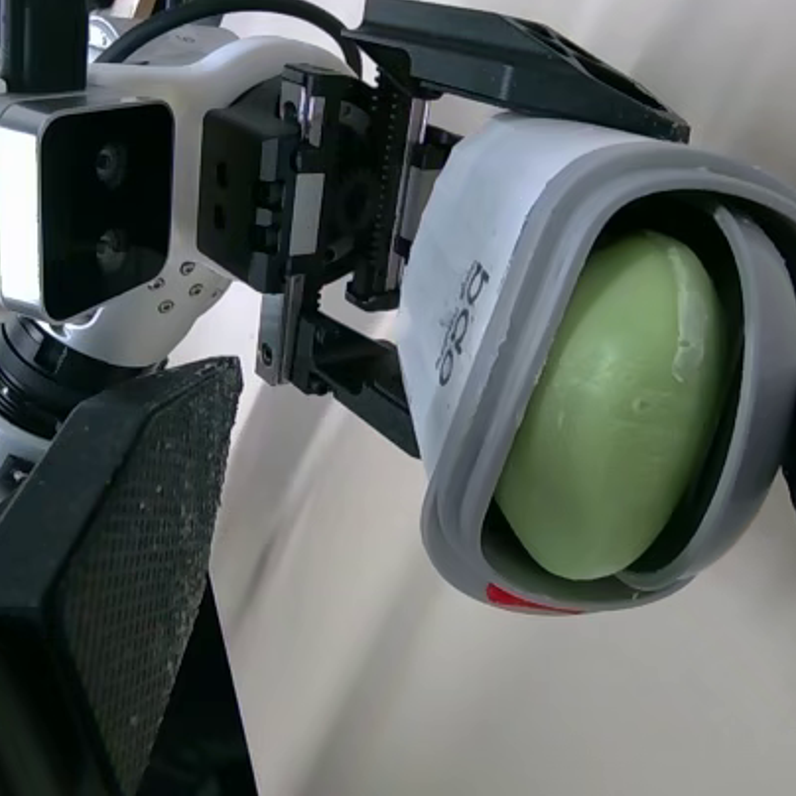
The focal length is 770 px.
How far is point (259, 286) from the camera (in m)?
0.17
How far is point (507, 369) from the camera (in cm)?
8.8
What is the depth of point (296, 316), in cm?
18.5
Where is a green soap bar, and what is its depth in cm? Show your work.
Position in the image: (609, 446)
Edges: (559, 574), (689, 248)
Span in the image = √((689 - 559)² + (574 - 248)²) = 351 px
Real span ≈ 4.2 cm
Depth = focal length · real span / span in the image = 770 · 4.2 / 351 = 9.2 cm
